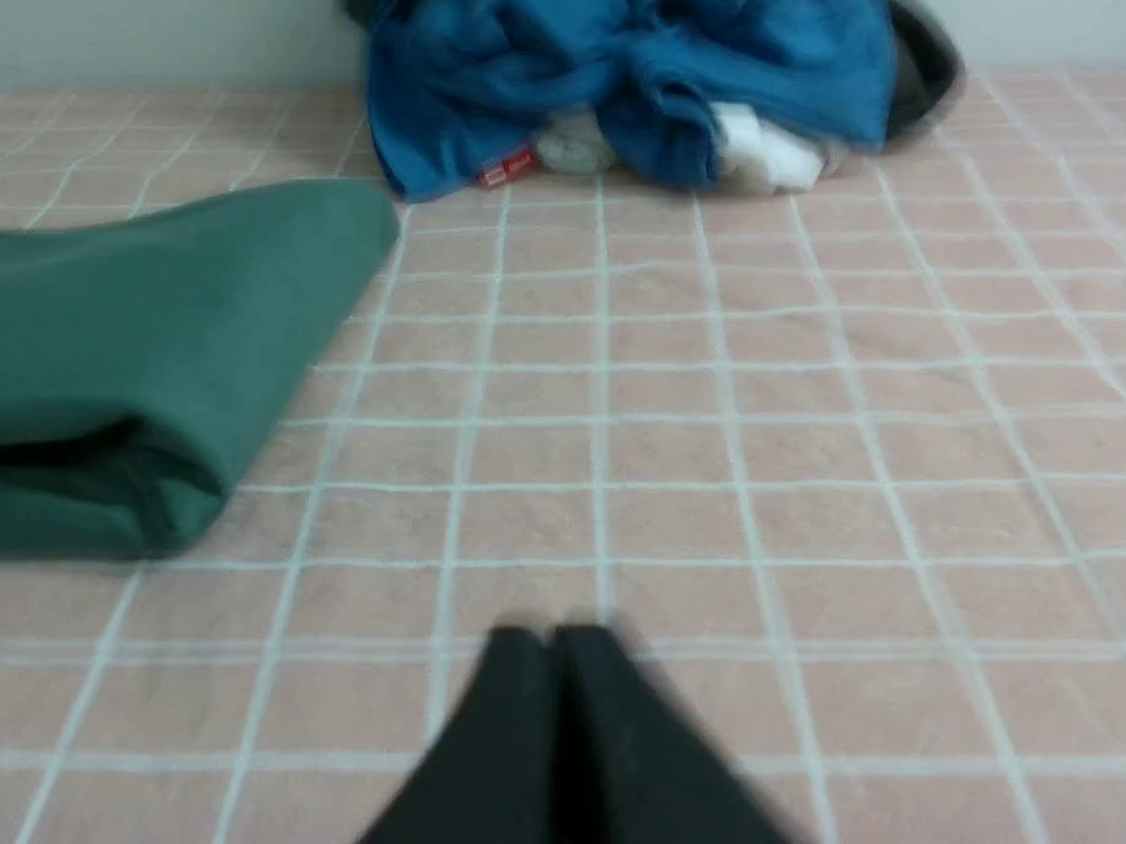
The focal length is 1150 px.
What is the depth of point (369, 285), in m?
0.524
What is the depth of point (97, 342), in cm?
38.6
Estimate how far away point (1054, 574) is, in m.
0.353
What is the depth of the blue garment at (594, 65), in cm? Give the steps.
Real size ≈ 27.2 cm
Edges: (369, 65), (893, 65)
Size in the image = 893 - 369 = 524 px
Distance = focal length × real size / size in the image = 1150 × 27.2 / 524 = 59.7 cm
